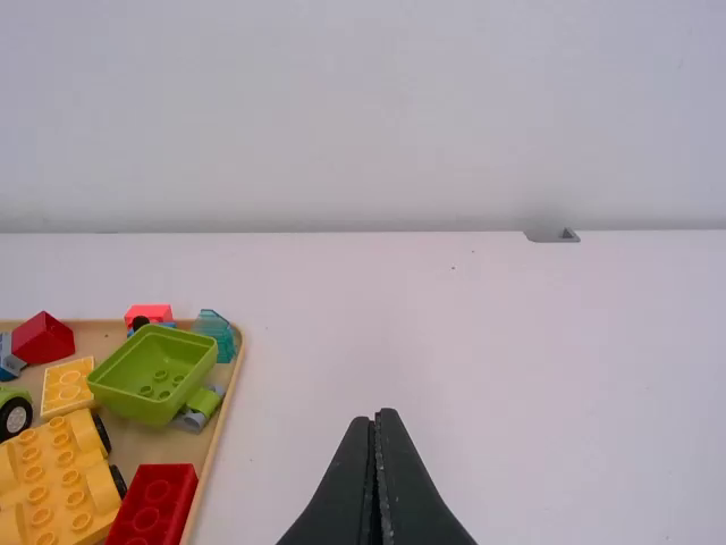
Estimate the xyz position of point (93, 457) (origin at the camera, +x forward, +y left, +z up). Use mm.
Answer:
(268, 170, -110)

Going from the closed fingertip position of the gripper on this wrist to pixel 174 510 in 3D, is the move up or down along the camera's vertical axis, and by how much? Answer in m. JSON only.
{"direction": "down", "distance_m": 0.094}

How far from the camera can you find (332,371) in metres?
0.364

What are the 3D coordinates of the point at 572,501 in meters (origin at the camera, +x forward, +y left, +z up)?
(0.274, -0.125, -0.140)

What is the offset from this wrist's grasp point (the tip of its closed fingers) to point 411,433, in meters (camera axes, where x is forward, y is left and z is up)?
(0.220, -0.027, -0.077)

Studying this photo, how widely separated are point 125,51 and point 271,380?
389mm

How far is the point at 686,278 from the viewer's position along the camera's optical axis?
1.585ft

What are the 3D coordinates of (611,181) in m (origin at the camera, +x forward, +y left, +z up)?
(0.571, -0.311, 0.124)

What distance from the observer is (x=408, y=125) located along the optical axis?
524 mm

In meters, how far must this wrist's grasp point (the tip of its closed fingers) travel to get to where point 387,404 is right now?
0.249

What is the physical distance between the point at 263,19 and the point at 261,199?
0.663ft

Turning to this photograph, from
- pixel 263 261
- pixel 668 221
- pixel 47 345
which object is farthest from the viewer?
pixel 668 221

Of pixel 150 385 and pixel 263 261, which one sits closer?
pixel 150 385

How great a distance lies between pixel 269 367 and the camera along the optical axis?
36.7 centimetres

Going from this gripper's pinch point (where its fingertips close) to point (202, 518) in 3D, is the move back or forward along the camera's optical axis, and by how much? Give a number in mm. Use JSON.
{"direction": "forward", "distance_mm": 168}

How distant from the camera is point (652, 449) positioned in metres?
0.305

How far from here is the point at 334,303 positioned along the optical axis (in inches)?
17.37

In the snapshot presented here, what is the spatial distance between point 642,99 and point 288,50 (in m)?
0.413

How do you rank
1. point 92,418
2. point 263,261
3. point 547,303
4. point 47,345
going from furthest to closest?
point 263,261 > point 547,303 > point 47,345 > point 92,418

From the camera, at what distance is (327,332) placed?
1.326 feet

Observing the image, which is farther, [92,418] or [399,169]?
[399,169]

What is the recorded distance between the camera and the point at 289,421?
12.67 inches

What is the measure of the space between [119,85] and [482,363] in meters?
0.484

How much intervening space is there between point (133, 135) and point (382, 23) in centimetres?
31.4

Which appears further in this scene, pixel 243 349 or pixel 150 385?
pixel 243 349

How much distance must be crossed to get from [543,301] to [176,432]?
0.350 metres

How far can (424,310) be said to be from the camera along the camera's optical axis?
0.432 meters
